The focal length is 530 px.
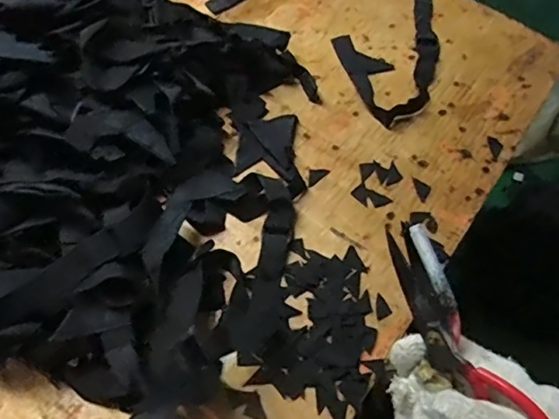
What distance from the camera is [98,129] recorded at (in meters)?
0.530

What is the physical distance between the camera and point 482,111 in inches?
25.22

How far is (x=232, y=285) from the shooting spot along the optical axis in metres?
0.523

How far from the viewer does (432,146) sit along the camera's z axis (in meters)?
0.613

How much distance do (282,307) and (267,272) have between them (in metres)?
0.039

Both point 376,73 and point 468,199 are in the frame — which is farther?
point 376,73

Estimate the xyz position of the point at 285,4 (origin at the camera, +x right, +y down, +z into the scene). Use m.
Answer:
(0.010, -0.276, 0.724)

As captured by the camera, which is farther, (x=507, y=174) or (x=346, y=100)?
(x=507, y=174)

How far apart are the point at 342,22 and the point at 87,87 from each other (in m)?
0.353

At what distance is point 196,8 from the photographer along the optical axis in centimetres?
72.0

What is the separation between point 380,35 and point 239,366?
467 mm

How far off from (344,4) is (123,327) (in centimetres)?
52.3

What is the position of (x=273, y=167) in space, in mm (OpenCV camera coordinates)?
(-5, -46, 593)

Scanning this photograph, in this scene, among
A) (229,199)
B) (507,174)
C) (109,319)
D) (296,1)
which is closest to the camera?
(109,319)

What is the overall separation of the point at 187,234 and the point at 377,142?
0.790 feet

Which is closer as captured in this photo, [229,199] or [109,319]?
[109,319]

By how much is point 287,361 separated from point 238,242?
0.442 feet

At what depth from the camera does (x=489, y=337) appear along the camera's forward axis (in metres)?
1.199

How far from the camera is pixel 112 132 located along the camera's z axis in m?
0.534

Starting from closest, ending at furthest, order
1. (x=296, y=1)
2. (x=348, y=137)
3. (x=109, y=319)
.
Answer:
(x=109, y=319) < (x=348, y=137) < (x=296, y=1)

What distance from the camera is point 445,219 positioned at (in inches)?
22.26

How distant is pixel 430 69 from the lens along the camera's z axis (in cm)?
66.2

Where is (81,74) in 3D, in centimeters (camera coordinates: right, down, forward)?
(-19.1, -13.2, 54.2)
